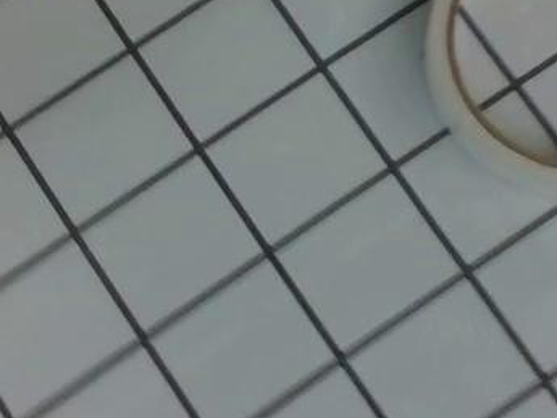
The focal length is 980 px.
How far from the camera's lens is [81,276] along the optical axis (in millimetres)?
324

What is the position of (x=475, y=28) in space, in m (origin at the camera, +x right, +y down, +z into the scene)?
(0.067, -0.062, 0.336)

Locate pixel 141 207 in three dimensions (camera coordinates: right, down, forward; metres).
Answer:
(-0.046, -0.001, 0.328)

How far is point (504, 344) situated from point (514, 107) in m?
0.079

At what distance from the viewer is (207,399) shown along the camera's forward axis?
0.316 m

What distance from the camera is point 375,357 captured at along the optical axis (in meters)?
0.316

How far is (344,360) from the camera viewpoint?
316mm

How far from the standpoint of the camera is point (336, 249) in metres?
0.323

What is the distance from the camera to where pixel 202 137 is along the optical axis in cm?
33.1

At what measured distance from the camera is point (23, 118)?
33.4cm

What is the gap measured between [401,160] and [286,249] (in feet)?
0.160

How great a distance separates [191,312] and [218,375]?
2.2 cm

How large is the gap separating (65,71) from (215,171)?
0.206 ft

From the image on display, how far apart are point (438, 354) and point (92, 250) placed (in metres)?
0.118

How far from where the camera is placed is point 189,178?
32.9 cm

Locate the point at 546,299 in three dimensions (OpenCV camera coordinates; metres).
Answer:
(0.087, 0.029, 0.318)

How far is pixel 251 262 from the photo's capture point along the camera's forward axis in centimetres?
32.3

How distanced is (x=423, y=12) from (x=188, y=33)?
0.267 ft
